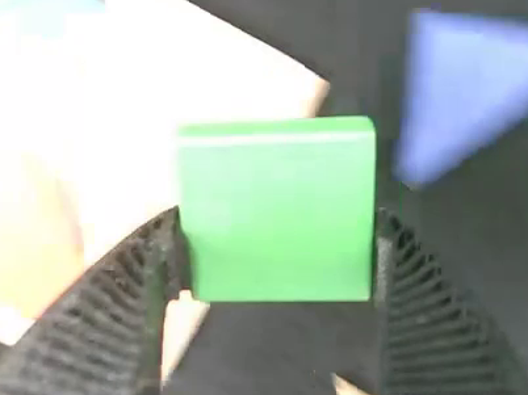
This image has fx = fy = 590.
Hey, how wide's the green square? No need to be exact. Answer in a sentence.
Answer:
From the image, the width of the green square is estimated at 4 cm.
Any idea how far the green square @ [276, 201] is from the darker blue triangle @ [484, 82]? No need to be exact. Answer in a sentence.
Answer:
The green square and the darker blue triangle are 9 cm apart.
